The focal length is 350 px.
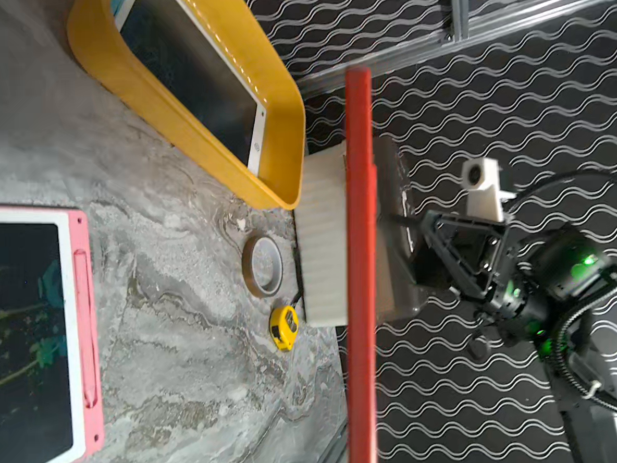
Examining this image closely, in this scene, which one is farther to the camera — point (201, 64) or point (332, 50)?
point (332, 50)

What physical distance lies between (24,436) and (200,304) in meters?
0.178

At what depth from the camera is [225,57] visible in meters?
0.540

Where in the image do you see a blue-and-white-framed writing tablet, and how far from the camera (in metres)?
(186, 57), 0.467 metres

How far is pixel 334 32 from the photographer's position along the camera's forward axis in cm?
69.4

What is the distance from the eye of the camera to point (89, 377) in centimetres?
33.5

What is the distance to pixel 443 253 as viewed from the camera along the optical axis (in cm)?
34.7

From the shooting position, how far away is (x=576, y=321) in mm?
334

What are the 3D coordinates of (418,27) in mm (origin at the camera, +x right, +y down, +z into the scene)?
(232, -402, 685)

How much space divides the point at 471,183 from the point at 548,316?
0.526 feet

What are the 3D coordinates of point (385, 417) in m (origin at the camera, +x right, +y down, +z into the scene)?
(0.174, 0.380, 0.771)

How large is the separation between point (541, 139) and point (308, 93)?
20.80 inches

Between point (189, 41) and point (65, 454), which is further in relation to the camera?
point (189, 41)

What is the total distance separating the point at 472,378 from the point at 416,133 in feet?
1.652

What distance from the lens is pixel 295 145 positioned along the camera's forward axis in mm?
614

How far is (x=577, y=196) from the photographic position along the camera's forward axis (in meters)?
0.616

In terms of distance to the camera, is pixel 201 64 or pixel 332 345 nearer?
pixel 201 64

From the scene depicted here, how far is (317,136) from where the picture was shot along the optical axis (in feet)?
2.721
